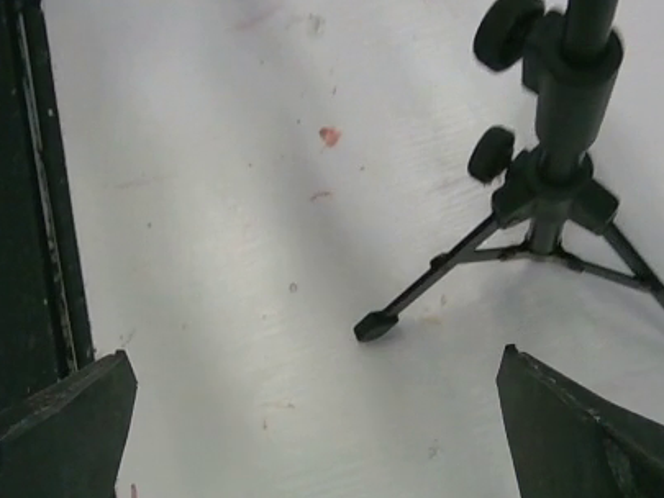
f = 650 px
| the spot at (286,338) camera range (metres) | 0.326 |
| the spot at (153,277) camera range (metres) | 0.356 |
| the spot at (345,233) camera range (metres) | 0.336 |
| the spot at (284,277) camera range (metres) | 0.336 |
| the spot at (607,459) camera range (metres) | 0.087 |
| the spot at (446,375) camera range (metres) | 0.300 |
